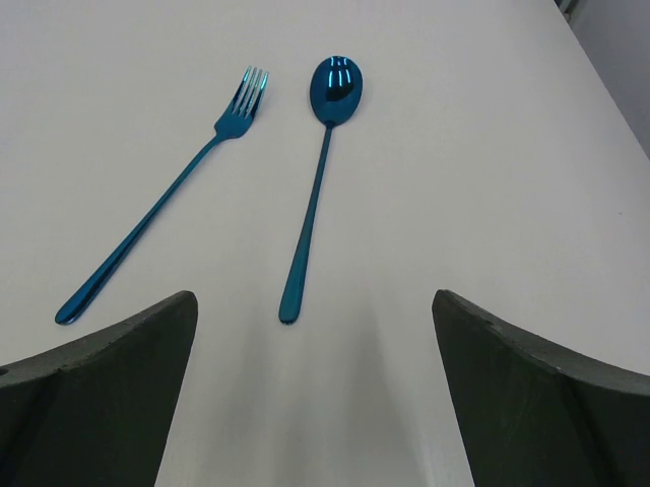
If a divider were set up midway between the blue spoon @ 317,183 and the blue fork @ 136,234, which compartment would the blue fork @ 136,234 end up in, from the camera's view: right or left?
left
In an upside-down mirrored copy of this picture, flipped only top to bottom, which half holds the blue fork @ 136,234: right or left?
left
